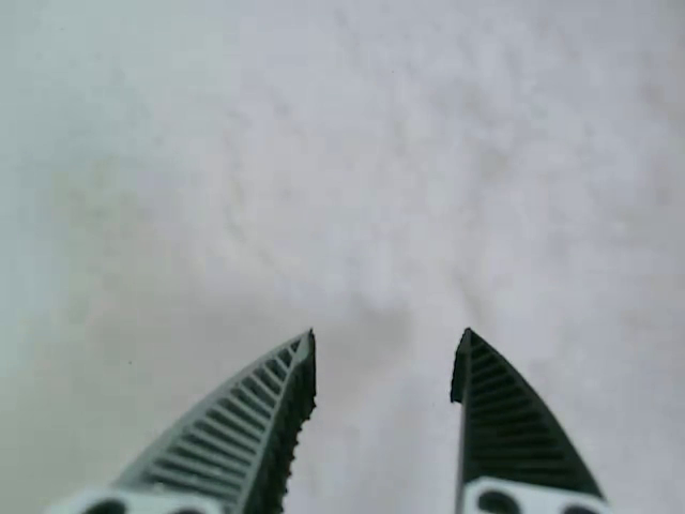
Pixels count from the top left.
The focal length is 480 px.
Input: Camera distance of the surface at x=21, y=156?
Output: Depth: 18.3 cm.
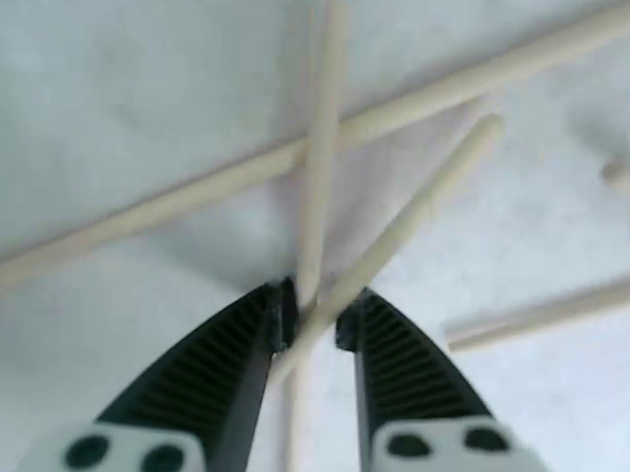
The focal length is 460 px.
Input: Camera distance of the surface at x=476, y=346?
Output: Depth: 14.5 cm.
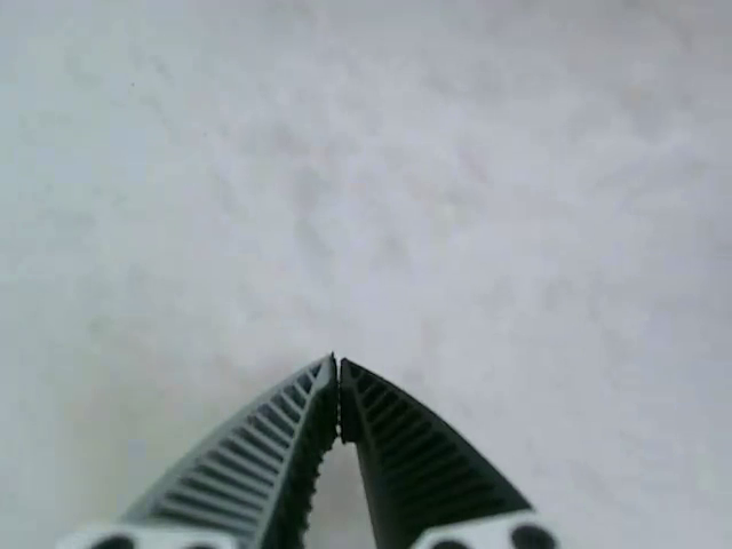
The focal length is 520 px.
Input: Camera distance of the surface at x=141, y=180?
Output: Depth: 17.6 cm.
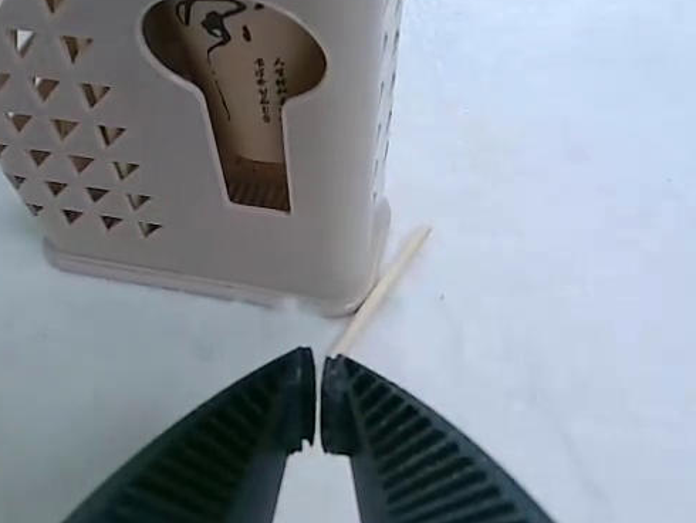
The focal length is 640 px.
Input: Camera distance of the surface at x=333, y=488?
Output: Depth: 21.4 cm.
